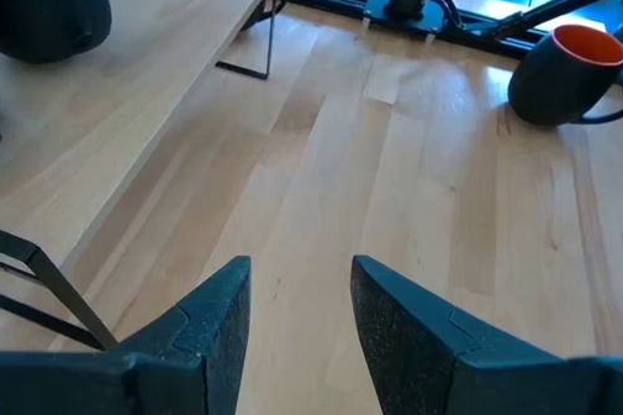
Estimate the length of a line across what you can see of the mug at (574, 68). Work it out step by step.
Real size ~ 12.3 cm
Endpoints: (572, 24), (578, 122)
Size in pixels = sqrt((578 - 572)**2 + (122 - 24)**2) = 98 px
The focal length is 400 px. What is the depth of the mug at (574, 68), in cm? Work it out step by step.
Distance from the camera = focal length * real size / size in pixels = 400 * 12.3 / 98 = 50.2 cm
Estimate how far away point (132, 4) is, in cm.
39.5
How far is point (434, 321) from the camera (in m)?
0.07
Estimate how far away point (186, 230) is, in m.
0.42
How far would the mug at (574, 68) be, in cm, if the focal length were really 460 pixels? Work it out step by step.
Distance from the camera = focal length * real size / size in pixels = 460 * 12.3 / 98 = 57.7 cm
